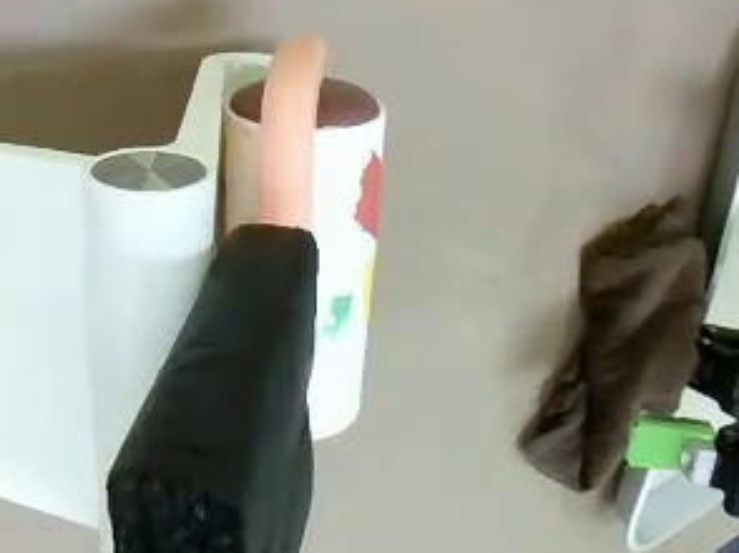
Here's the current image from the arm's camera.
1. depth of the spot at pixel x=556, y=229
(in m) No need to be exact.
Around 0.42 m.
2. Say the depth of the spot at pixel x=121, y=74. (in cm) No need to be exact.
Close to 25 cm.
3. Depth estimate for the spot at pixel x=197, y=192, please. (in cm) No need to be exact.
About 17 cm.
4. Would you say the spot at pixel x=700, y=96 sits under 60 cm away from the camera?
Yes.
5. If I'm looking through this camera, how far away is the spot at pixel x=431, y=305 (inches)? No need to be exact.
15 in from the camera.
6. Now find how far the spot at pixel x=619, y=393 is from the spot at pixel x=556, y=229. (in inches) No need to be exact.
Around 4 in.
